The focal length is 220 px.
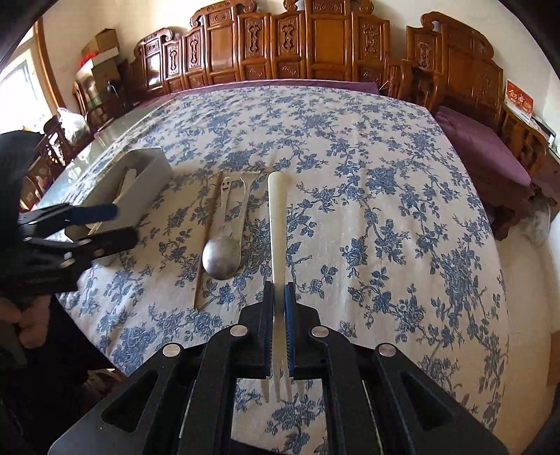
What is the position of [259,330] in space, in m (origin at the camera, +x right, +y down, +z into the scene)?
(-0.008, 0.039, 0.083)

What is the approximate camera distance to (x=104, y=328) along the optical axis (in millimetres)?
181

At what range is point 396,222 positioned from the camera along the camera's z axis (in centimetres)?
23.4

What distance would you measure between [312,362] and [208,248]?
0.181 meters

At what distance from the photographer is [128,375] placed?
0.495 feet

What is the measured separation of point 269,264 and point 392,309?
13.2cm

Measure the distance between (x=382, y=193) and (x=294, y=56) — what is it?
4.008 feet

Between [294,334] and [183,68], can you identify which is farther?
[183,68]

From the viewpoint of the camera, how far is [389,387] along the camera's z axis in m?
0.048

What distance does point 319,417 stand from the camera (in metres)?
0.128

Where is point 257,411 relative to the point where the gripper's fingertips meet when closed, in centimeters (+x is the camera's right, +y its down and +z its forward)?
(-1.9, 11.0, 0.6)

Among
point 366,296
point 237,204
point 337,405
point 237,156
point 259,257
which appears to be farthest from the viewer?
point 237,156

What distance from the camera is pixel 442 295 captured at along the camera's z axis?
174 mm

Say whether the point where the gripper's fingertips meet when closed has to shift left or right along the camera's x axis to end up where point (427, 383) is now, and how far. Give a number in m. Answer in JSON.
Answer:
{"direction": "right", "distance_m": 0.048}

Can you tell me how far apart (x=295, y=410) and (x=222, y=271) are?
5.95 inches

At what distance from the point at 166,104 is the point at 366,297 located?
92.9cm

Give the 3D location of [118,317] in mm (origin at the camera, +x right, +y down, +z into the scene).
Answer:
(-189, 96, 189)

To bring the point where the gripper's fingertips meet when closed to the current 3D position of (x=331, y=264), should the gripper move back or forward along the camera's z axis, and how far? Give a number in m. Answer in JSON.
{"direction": "forward", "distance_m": 0.083}

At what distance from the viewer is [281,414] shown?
133 mm

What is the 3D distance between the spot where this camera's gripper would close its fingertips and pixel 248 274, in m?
0.090

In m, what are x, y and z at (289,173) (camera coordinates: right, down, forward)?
(0.015, -0.091, 0.302)

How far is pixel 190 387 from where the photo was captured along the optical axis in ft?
0.203

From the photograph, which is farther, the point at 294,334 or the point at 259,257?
the point at 259,257

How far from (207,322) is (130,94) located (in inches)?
90.22

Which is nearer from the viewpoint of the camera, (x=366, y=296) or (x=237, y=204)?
(x=366, y=296)

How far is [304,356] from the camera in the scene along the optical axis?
7.0 centimetres

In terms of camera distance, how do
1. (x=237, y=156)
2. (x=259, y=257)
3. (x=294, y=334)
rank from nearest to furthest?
1. (x=294, y=334)
2. (x=259, y=257)
3. (x=237, y=156)
